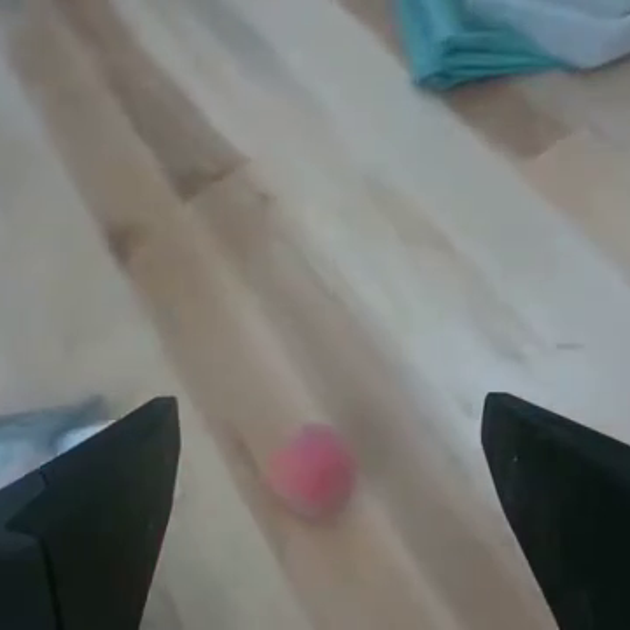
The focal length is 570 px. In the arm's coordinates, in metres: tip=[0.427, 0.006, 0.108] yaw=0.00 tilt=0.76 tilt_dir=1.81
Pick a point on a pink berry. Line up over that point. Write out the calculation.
Pink berry: at (310, 468)
Where the gripper would land: (375, 479)
Offset right in the image ≈ -0.022 m
Offset up in the image ≈ 0.003 m
Image right, in the arm's axes = (cos(yaw), sin(yaw)) = (cos(0.00), sin(0.00)) = (1.000, 0.000)
Image up, in the arm's axes = (-sin(yaw), cos(yaw)) = (0.000, 1.000)
Move = offset right × image right + offset up × image up = -0.022 × (1.000, 0.000) + 0.003 × (0.000, 1.000) = (-0.022, 0.003) m
Goal = tip + move = (0.427, 0.006) + (-0.022, 0.003) = (0.405, 0.009) m
Length of the move = √((-0.022)² + 0.003²) = 0.022 m
Already lined up (within 0.02 m)? 0.022 ≥ 0.02, so no
